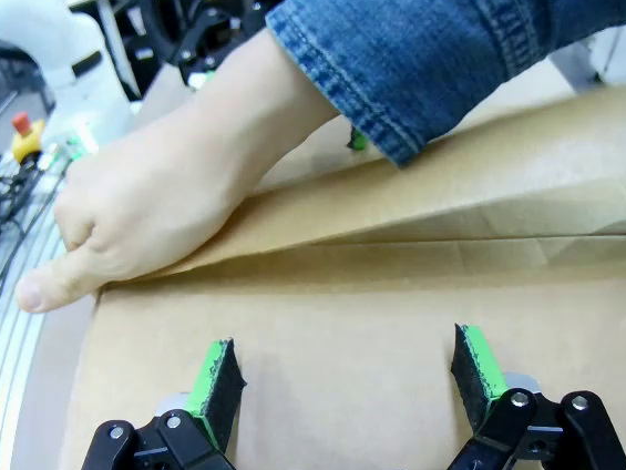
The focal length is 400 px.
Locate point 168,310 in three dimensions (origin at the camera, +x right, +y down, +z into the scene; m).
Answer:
(-0.065, 0.034, 0.173)

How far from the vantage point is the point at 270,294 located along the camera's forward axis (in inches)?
6.92

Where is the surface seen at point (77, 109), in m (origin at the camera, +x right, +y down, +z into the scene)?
(-0.372, -0.200, 0.542)

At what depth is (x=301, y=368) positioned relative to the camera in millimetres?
151

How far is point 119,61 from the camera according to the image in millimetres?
1562

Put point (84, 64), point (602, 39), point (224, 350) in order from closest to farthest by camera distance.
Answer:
point (224, 350)
point (84, 64)
point (602, 39)

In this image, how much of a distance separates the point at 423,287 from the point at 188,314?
104 mm

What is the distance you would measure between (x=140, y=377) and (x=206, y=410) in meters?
0.07

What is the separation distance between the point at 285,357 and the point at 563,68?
2732 millimetres

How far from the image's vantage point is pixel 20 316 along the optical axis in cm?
46.1

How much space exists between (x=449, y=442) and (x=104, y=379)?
142mm

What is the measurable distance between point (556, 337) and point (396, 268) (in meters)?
0.08

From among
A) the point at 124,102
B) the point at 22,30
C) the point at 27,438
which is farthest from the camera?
the point at 124,102

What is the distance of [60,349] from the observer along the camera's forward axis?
28.0 cm

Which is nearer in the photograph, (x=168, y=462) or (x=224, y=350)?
(x=168, y=462)

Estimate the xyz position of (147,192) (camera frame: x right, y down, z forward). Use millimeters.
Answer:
(-74, -20, 172)

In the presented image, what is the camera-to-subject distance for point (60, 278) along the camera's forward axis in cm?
18.3

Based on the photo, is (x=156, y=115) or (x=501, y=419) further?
(x=156, y=115)

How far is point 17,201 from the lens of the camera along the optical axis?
56.3 centimetres

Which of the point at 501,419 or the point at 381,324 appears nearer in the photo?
the point at 501,419

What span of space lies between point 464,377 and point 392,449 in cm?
3.7

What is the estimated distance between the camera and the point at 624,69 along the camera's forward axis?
1656 millimetres

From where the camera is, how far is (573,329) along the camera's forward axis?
0.15 meters
